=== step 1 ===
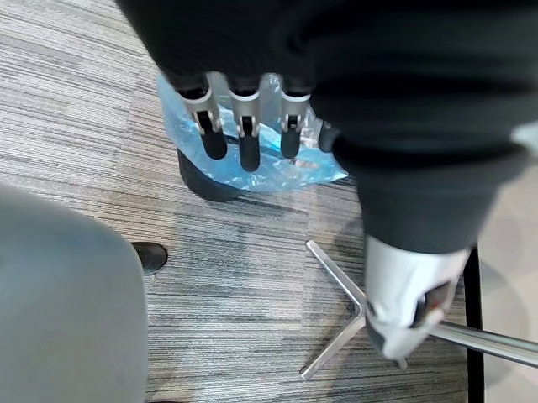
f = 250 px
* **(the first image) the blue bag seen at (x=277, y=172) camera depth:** 309mm.
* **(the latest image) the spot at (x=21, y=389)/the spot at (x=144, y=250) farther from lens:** The spot at (x=144, y=250).
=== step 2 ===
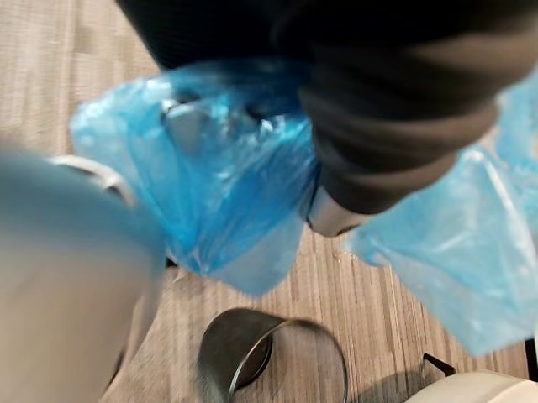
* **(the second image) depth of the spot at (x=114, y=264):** 100mm.
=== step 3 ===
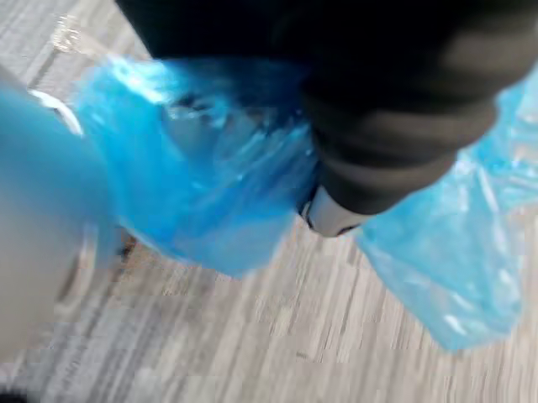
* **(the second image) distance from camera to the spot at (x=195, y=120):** 73mm.
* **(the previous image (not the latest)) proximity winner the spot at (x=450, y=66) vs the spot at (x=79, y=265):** The spot at (x=450, y=66).
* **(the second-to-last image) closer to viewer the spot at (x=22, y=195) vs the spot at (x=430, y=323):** The spot at (x=22, y=195).
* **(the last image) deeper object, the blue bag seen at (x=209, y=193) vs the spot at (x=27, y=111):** The spot at (x=27, y=111).
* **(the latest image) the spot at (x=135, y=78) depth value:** 67mm.
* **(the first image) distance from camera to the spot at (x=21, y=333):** 97mm.
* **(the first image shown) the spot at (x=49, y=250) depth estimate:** 122mm.
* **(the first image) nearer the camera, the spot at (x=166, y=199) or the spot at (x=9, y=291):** The spot at (x=9, y=291).
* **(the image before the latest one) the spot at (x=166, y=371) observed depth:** 529mm.
